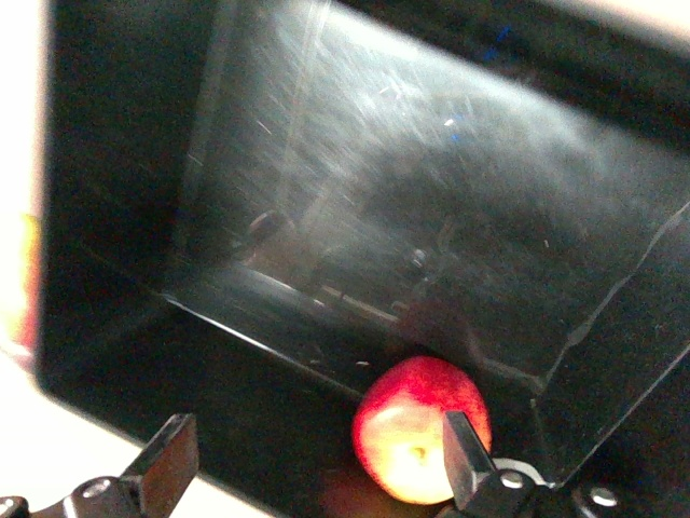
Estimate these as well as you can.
the box at (376, 162) depth estimate (centimetres)	23.4
the red apple at (415, 437) depth from viewpoint (centimetres)	23.4
true distance the box at (376, 162) to the red apple at (415, 437) (centimetres)	15.6
the spot at pixel (522, 356) depth (centimetres)	25.8
camera-to-spot at pixel (431, 294) distance (centimetres)	25.7
the spot at pixel (4, 246) observed depth (centimetres)	34.1
